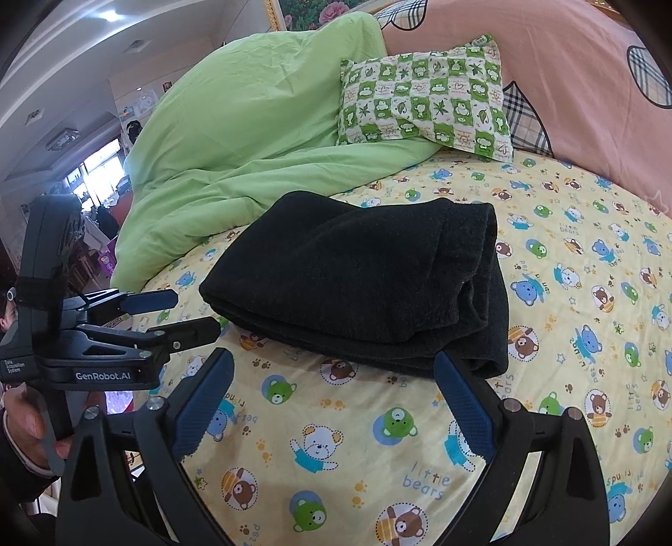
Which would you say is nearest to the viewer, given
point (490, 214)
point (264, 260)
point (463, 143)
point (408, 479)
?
point (408, 479)

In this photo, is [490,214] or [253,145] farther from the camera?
[253,145]

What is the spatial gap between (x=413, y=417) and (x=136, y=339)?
0.174 m

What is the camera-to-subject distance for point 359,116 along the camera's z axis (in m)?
0.420

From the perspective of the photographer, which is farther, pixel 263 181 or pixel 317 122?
pixel 317 122

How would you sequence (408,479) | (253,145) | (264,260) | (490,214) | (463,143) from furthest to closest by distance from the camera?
(253,145) > (463,143) > (264,260) > (490,214) > (408,479)

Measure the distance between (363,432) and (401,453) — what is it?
0.029 metres

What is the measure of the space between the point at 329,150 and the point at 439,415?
1.462 feet

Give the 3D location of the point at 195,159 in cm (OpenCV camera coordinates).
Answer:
(-31.6, -27.0, 48.9)

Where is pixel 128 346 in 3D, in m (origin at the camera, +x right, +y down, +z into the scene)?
(-0.115, 0.039, 0.108)

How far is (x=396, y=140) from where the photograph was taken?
420 mm

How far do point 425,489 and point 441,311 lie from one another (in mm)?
108

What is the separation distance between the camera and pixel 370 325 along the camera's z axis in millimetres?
157

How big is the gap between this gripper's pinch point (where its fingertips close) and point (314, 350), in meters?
0.073

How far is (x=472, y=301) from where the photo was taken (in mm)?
143

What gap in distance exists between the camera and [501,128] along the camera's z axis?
0.318 metres

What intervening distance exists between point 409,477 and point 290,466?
0.074 metres

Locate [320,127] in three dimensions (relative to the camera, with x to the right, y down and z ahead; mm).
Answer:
(-29, -338, 513)

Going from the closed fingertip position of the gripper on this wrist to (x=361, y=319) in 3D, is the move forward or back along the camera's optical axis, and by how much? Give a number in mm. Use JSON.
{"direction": "forward", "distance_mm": 30}

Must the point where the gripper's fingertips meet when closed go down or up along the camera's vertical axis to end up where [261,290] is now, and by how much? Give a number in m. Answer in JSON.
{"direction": "up", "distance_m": 0.027}

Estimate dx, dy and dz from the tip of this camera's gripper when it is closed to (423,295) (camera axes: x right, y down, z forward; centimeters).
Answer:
(5.2, -2.5, 1.9)

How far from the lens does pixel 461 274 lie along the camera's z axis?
0.138 m

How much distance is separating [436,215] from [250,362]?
0.186 meters

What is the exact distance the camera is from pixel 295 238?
221 millimetres

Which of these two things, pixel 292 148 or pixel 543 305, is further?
pixel 292 148

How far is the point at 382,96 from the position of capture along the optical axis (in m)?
0.388

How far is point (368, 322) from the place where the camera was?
0.158 metres
